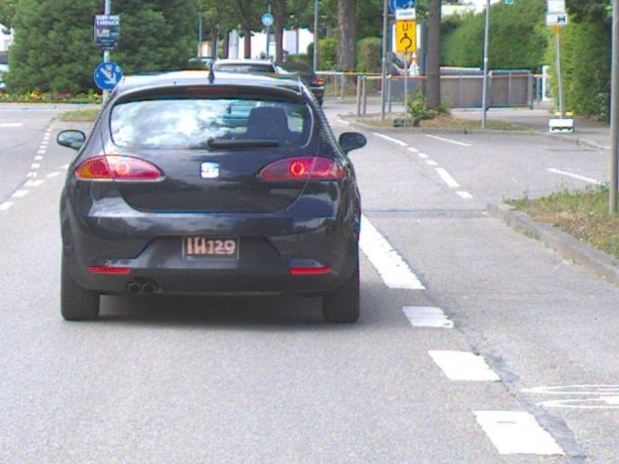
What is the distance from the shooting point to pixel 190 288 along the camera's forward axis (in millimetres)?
17737

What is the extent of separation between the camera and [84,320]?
60.5 ft

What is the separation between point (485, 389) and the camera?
1529cm

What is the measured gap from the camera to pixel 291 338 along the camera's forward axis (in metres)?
18.0

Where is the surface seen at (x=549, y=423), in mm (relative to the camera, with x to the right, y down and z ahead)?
(1012, 801, 13810)

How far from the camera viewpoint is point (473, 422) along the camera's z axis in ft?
45.5

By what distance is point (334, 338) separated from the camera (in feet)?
59.5

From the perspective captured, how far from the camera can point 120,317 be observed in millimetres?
18144

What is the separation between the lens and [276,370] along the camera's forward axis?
16125 mm

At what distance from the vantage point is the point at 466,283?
22.2 metres
